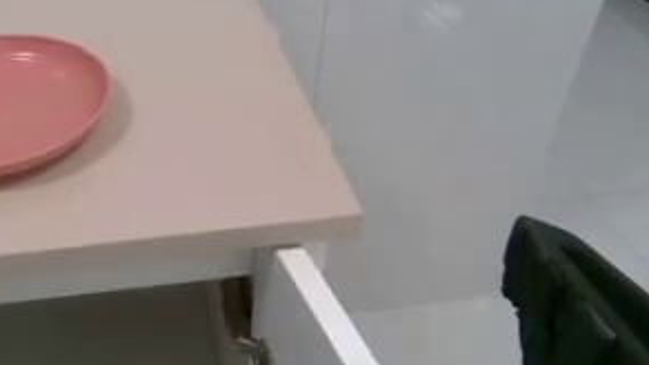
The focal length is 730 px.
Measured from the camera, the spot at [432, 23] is 43in away.
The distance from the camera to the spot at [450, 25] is 44in.
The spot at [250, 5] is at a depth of 24in.
